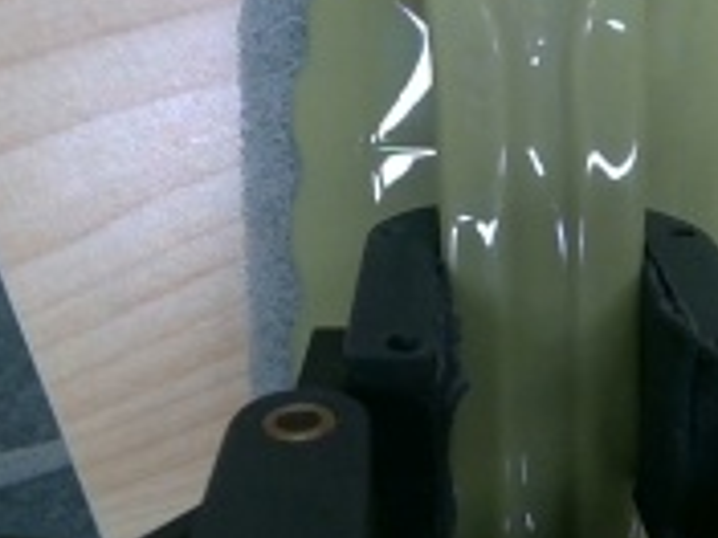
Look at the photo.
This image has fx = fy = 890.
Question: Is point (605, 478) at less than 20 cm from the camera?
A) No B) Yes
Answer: B)

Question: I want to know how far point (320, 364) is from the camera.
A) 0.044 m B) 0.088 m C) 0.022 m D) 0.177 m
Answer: B)

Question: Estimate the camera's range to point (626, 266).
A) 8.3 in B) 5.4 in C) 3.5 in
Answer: C)

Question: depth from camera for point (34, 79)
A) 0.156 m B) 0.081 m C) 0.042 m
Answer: A)

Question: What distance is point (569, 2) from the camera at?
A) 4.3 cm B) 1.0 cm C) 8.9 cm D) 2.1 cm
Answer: C)

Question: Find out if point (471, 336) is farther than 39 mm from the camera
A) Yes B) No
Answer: A)

